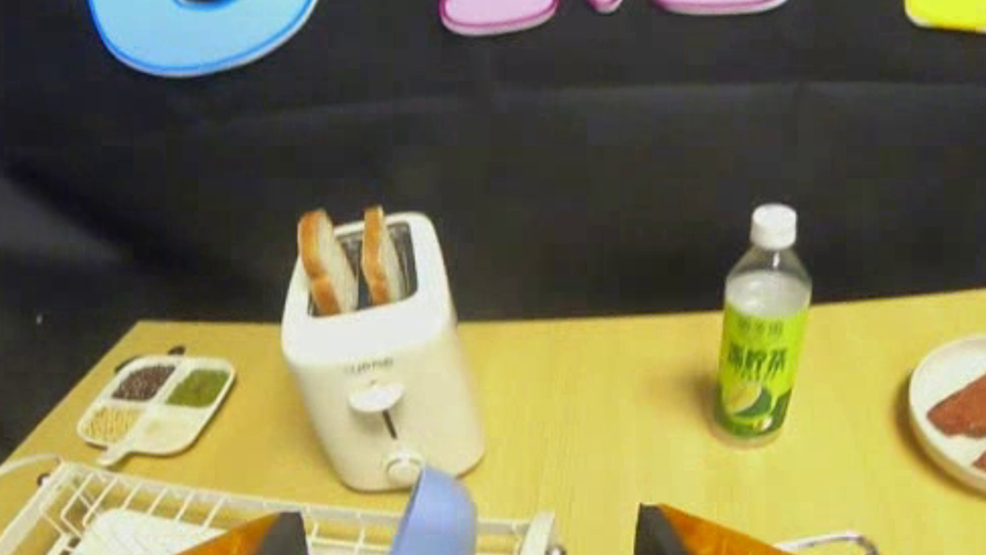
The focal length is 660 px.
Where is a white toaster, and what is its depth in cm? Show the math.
Position in the image: (371, 355)
Endpoints: (294, 375), (455, 338)
Size in pixels = √((455 - 294)² + (375 - 338)²) = 165 px
Real size ≈ 11.1 cm
Distance from the camera = focal length · real size / size in pixels = 660 · 11.1 / 165 = 44.4 cm
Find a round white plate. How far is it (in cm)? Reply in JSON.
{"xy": [966, 355], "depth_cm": 46.3}
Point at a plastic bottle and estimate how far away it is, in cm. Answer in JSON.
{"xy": [768, 280], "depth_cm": 39.9}
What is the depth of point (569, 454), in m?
0.50
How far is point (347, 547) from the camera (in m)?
0.42
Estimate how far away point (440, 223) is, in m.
0.69
